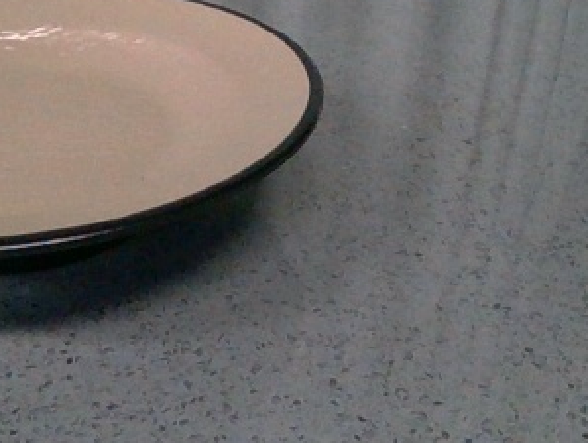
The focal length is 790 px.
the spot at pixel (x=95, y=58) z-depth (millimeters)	340
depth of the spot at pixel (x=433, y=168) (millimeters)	339
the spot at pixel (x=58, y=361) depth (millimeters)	219
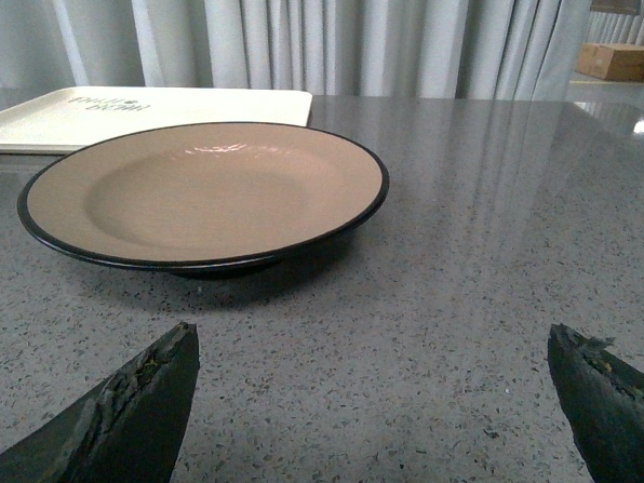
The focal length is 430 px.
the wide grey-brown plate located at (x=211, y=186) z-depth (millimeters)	332
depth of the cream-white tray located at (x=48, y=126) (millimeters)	538
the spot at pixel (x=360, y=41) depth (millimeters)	687
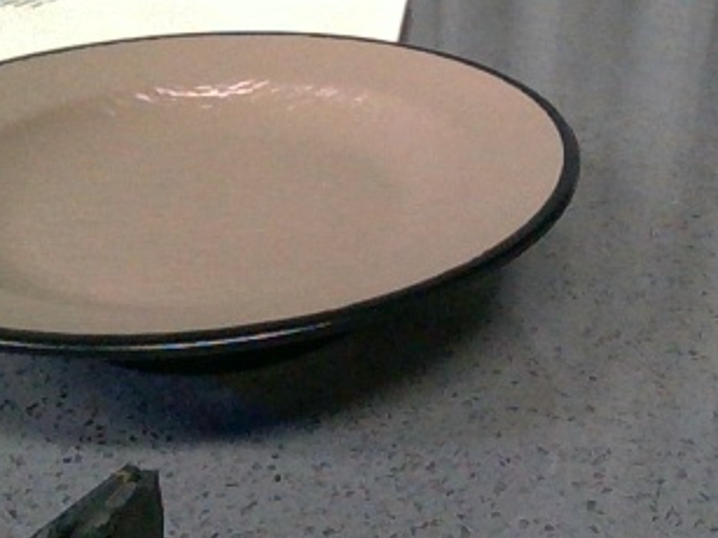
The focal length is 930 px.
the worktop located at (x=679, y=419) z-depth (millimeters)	238
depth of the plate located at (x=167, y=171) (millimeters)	335
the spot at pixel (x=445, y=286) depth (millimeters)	208
